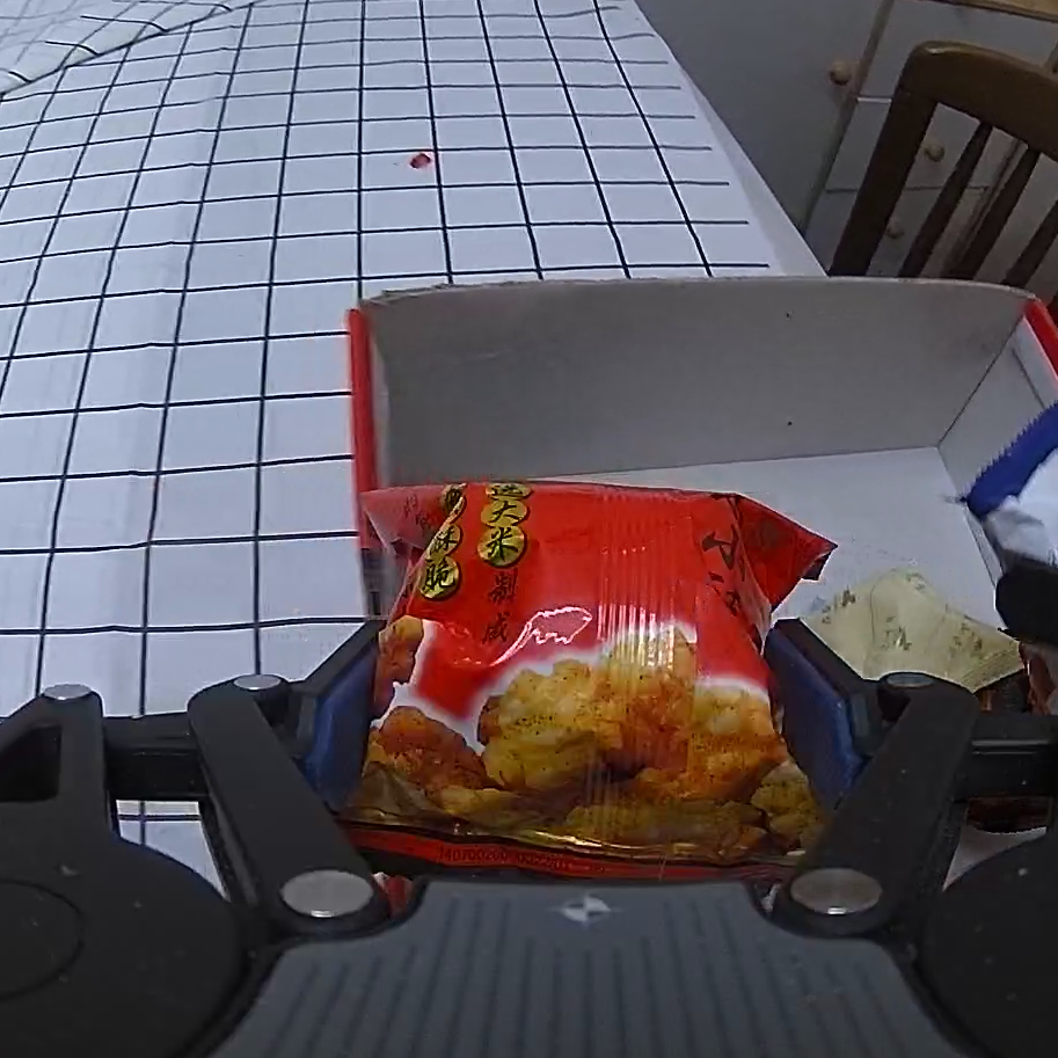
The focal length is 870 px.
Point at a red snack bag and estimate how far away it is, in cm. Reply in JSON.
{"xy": [569, 685], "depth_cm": 11.4}
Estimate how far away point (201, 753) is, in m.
0.078
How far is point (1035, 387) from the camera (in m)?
0.331
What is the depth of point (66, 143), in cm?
48.0
